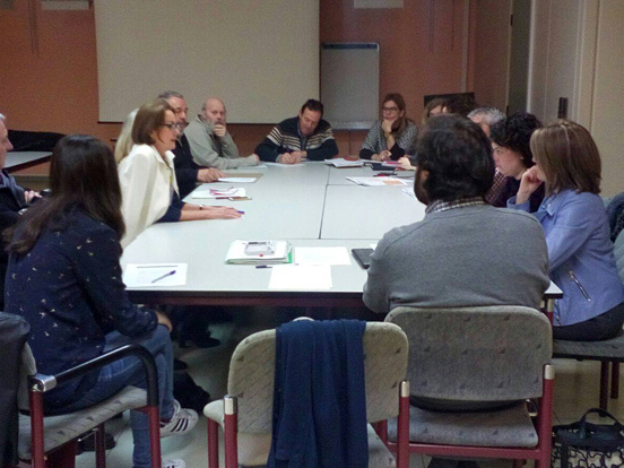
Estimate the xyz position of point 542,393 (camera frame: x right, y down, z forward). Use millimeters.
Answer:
(569, 396, 1965)

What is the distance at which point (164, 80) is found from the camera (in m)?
7.81

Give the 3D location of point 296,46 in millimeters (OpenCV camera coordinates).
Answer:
(-150, -1830, 7737)

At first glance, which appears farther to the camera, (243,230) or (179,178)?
(179,178)

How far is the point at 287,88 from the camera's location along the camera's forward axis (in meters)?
7.84

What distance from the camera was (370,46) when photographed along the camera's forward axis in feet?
26.3

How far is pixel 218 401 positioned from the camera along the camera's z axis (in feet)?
6.57

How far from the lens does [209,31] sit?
7719 millimetres

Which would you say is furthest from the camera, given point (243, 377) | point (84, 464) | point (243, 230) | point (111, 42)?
point (111, 42)

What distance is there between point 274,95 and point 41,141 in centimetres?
227

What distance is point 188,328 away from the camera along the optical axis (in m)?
3.80

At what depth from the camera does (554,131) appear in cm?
275

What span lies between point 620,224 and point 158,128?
78.5 inches

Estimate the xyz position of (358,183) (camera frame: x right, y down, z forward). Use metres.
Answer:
(0.28, -0.30, 4.71)

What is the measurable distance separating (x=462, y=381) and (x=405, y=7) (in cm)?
671

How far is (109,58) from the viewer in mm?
7767

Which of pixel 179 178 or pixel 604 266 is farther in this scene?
pixel 179 178

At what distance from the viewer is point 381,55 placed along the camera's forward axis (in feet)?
26.7

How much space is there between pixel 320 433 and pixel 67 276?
2.69 ft

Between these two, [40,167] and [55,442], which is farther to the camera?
[40,167]

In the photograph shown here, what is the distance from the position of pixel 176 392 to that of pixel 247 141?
544 centimetres

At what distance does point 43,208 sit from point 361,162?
12.5ft

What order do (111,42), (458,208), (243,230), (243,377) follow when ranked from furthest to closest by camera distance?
(111,42) > (243,230) > (458,208) > (243,377)
